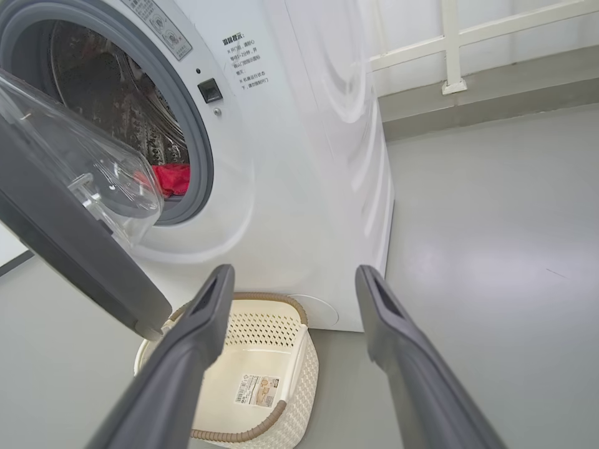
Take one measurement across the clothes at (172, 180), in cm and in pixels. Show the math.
Actual size ≈ 5.8 cm
Edge pixels: (170, 163), (174, 195)
Size in the image = √((174 − 170)² + (195 − 163)²) = 32 px
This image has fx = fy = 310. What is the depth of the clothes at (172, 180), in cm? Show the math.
Depth = focal length × actual size / size in the image = 310 × 5.8 / 32 = 56.2 cm
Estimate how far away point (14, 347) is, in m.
1.030
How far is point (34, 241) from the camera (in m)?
0.193
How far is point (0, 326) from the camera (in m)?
1.187
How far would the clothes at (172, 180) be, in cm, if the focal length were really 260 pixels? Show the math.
Depth = focal length × actual size / size in the image = 260 × 5.8 / 32 = 47.1 cm
